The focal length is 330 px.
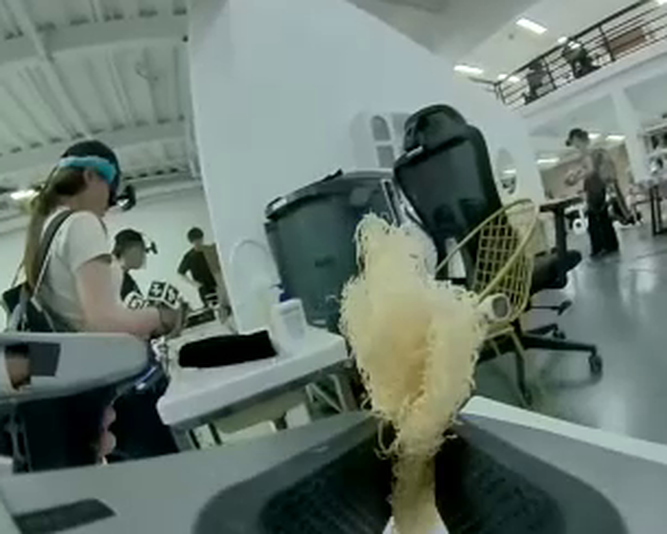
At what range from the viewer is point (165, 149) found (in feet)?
13.199

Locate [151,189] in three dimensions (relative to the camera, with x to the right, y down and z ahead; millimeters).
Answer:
(-2507, -1013, 4401)

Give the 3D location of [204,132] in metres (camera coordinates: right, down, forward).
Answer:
(-0.674, -0.663, 1.621)

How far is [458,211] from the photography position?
1.148 metres

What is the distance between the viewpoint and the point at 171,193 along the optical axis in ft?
14.799

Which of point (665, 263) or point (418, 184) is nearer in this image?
point (418, 184)

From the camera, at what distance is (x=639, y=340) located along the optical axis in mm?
1033

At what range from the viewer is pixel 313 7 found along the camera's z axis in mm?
2729

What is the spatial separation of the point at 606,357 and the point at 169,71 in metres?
3.634

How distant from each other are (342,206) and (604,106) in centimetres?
540.7

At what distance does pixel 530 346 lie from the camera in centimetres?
121.1

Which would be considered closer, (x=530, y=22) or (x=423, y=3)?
(x=530, y=22)

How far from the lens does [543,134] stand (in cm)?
503.1

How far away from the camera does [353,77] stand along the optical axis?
2.807m

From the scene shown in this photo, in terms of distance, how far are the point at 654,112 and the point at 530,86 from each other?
247.8 cm

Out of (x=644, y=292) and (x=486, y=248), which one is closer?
(x=486, y=248)

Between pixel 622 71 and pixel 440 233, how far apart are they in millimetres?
5109

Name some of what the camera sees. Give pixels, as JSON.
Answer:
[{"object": "sponge", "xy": [410, 318]}]
